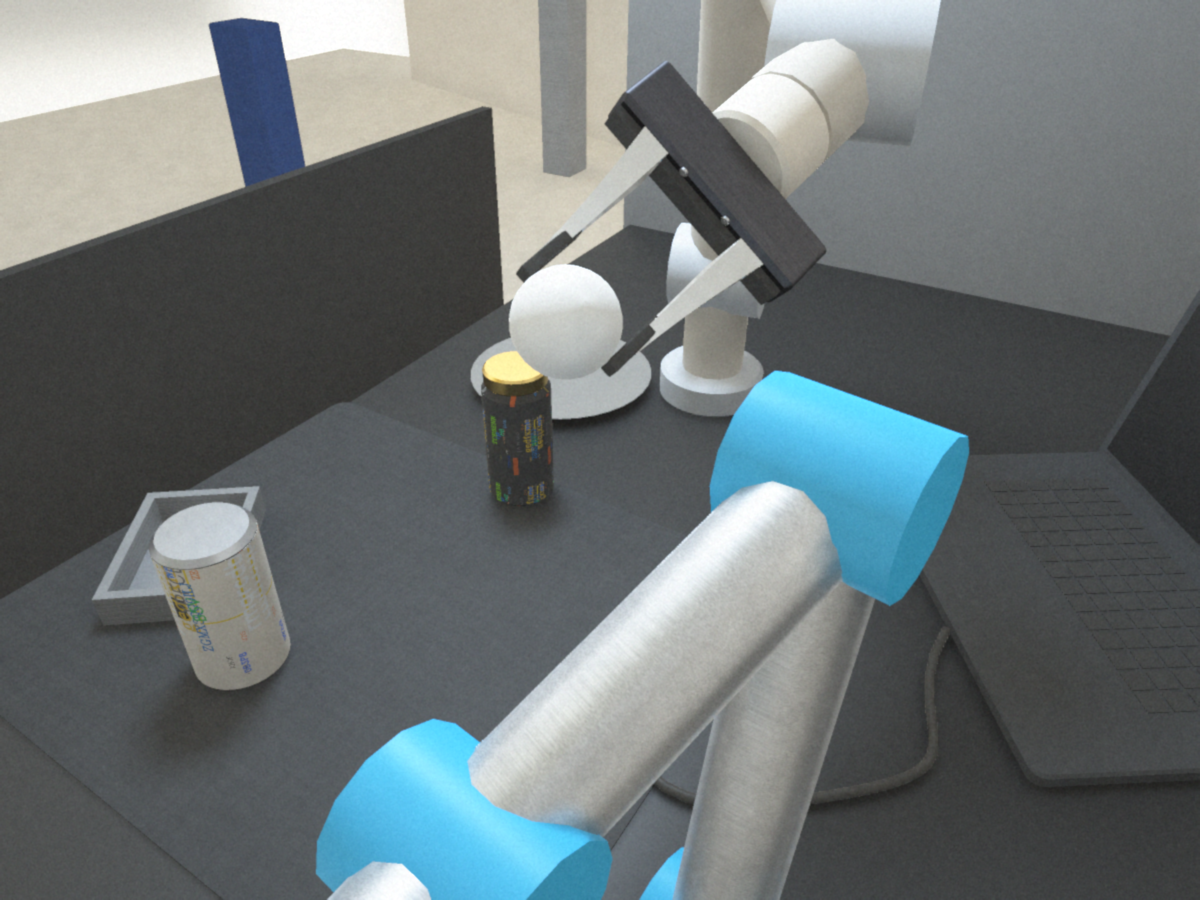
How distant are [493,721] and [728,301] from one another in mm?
464

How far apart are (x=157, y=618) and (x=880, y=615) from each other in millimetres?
558

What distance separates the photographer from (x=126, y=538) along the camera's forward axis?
69.8 cm

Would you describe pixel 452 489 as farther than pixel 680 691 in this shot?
Yes

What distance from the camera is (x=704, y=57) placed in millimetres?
726

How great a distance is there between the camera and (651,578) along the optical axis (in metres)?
0.251

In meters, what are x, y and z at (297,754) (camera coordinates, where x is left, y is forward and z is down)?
(0.198, 0.563, 0.199)

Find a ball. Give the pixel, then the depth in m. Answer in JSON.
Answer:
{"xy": [565, 322], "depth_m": 0.403}

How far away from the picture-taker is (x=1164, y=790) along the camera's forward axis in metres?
0.548

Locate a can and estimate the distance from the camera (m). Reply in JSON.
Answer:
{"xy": [221, 594], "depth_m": 0.553}

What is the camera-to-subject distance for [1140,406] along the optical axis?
79.5 centimetres

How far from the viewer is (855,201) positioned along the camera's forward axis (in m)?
1.188

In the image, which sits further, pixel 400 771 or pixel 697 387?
pixel 697 387

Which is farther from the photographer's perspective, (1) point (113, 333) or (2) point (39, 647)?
(1) point (113, 333)

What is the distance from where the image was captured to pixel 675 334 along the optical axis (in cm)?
106.7

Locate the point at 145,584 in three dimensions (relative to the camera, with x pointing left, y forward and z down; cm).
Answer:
(36.4, 68.8, 10.8)

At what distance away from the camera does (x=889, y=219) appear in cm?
117.7

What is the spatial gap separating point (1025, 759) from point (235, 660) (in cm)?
52.6

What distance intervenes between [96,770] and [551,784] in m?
0.468
